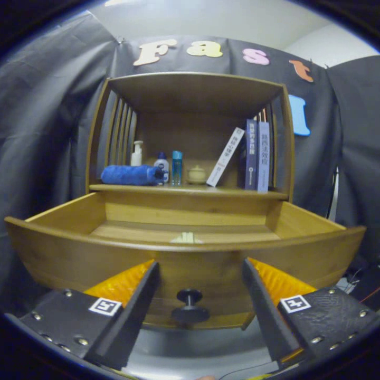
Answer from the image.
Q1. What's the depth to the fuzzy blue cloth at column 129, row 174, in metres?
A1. 0.458 m.

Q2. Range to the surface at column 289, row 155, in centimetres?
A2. 39.6 cm.

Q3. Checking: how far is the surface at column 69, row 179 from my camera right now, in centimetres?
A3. 73.2 cm.

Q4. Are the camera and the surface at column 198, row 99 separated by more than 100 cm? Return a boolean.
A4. False

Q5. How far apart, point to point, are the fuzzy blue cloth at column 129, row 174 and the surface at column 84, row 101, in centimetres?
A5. 73.1 cm.

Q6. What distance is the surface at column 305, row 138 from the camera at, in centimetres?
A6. 78.7 cm.

